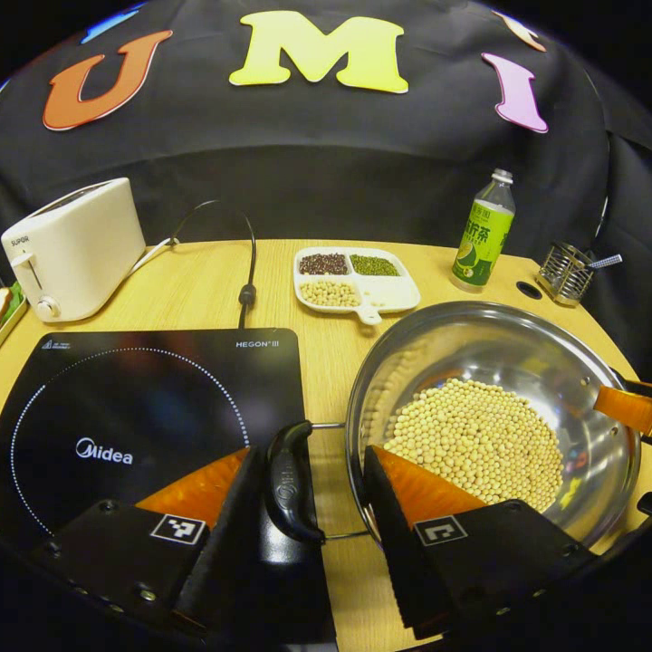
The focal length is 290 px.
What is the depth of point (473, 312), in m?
0.218
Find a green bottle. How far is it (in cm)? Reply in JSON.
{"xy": [493, 206], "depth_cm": 29.0}
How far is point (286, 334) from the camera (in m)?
0.265
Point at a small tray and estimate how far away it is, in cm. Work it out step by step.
Pixel: (388, 292)
Endpoints: (294, 284), (417, 287)
Apparent size = sqrt((417 - 294)**2 + (287 - 284)**2) = 123 px
Real size ~ 15.2 cm
Distance = focal length * real size / apparent size = 290 * 15.2 / 123 = 35.8 cm
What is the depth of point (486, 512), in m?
0.067
